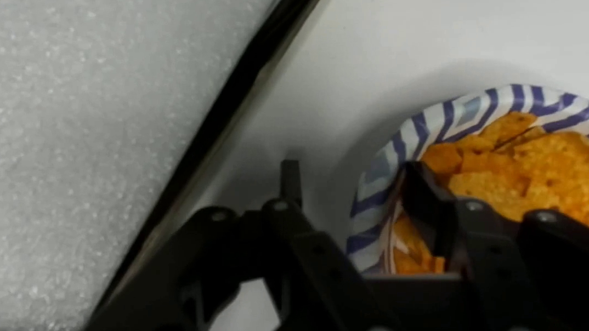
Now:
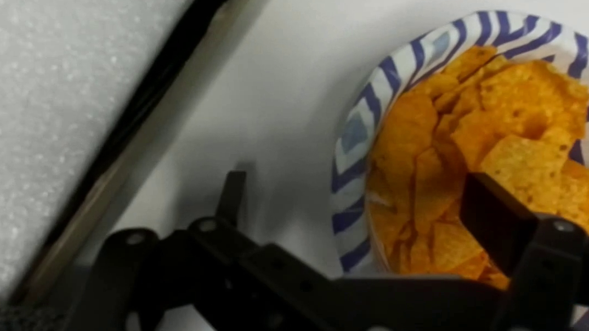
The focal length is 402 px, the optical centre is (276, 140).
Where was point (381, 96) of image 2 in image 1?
[408, 141]
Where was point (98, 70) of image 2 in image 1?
[158, 132]
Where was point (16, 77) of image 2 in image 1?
[86, 141]
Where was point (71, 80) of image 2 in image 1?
[134, 143]
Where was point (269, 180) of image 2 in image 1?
hidden
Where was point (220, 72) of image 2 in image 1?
[256, 118]
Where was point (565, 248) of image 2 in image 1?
on the gripper
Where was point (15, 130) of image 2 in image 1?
[84, 189]
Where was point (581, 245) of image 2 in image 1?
on the gripper
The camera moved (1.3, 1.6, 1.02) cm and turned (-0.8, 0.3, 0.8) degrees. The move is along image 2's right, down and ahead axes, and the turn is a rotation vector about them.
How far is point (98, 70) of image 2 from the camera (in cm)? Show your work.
In image 1: (158, 132)
Lens distortion: small
Without the rotation = (158, 132) rotated by (0.8, -0.3, -0.8) degrees = (156, 128)
Parallax in x = 156 - 98 = 58 px
Pixels from centre = 156 - 276 = -120 px
Depth = (focal length * move right - pixels from centre * move ahead) / parallax = (402 * 1.3 - (-120) * 1.02) / 58 = (522.6 - (-122.4)) / 58 = 645 / 58 = 11.1 cm
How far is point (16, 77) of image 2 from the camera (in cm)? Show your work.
In image 1: (86, 141)
Lens distortion: small
Without the rotation = (86, 141) rotated by (0.8, -0.3, -0.8) degrees = (83, 138)
Parallax in x = 83 - 16 = 67 px
Pixels from centre = 83 - 276 = -193 px
Depth = (focal length * move right - pixels from centre * move ahead) / parallax = (402 * 1.3 - (-193) * 1.02) / 67 = (522.6 - (-196.86)) / 67 = 719.46 / 67 = 10.7 cm
